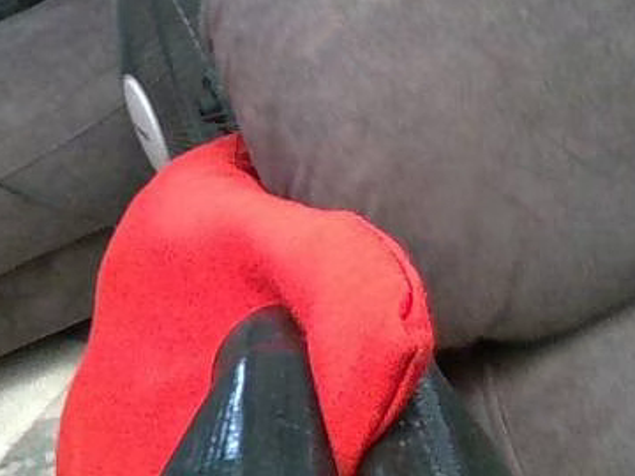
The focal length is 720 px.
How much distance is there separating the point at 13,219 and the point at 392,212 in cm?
68.9

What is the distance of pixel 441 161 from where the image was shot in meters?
0.255

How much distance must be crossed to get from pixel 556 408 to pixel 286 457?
21.9cm

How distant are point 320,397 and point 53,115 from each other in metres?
0.807

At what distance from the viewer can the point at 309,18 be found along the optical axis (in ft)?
0.942

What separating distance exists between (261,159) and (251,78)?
35mm

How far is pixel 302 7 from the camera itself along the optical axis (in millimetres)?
291

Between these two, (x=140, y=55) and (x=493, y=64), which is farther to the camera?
(x=140, y=55)

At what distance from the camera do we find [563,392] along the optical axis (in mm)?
258

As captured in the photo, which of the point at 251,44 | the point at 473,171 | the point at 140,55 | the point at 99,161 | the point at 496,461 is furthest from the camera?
the point at 99,161

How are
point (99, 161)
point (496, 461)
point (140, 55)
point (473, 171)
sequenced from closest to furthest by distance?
point (496, 461) → point (473, 171) → point (140, 55) → point (99, 161)

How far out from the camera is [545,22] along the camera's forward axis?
26.1 centimetres

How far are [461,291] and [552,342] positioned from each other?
43 millimetres

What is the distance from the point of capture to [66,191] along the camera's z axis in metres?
0.828

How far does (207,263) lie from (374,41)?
0.166m

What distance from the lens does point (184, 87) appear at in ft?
2.094

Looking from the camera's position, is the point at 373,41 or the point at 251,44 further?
the point at 251,44

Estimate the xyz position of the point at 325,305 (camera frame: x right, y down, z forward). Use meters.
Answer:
(0.001, 0.007, 0.074)

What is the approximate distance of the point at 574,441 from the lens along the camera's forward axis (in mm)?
245

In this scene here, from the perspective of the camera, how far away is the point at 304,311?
78mm

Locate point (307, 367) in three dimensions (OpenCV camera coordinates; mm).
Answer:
(-1, 13, 70)

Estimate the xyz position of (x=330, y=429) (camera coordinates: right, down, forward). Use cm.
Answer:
(0.1, 1.7, 6.4)

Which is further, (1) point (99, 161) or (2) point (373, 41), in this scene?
(1) point (99, 161)
